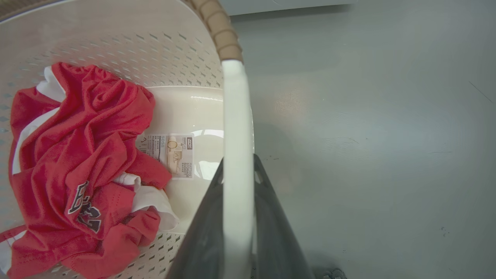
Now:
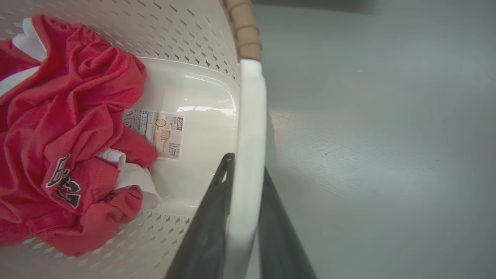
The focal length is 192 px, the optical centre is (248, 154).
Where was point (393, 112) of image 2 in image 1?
[377, 69]
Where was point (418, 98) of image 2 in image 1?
[389, 60]
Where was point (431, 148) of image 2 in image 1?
[400, 84]
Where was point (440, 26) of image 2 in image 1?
[396, 23]
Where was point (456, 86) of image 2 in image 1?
[408, 51]
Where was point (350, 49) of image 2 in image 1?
[350, 42]
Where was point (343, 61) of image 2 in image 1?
[347, 48]
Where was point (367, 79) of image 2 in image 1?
[361, 55]
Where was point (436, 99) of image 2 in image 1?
[398, 59]
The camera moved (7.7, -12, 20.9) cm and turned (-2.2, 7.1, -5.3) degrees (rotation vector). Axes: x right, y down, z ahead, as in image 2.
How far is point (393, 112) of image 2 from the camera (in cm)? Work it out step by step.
Match in image 1: (377, 69)
Lens distortion: small
With the camera's turn undone = (377, 69) rotated by (2.2, -7.1, 5.3) degrees = (354, 77)
Disparity in x = 354 − 393 = -39 px
Pixels from centre = 354 − 248 = 106 px
Depth = (focal length × move right − pixels from centre × move ahead) ÷ disparity = (192 × 7.7 − 106 × 20.9) ÷ (-39) = (1478.4 − 2215.4) ÷ (-39) = -737 ÷ (-39) = 18.9 cm
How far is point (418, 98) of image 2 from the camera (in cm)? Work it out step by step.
Match in image 1: (389, 60)
Lens distortion: small
With the camera's turn undone = (389, 60) rotated by (2.2, -7.1, 5.3) degrees = (365, 70)
Disparity in x = 365 − 418 = -53 px
Pixels from centre = 365 − 248 = 117 px
Depth = (focal length × move right − pixels from centre × move ahead) ÷ disparity = (192 × 7.7 − 117 × 20.9) ÷ (-53) = (1478.4 − 2445.3) ÷ (-53) = -966.9 ÷ (-53) = 18.2 cm
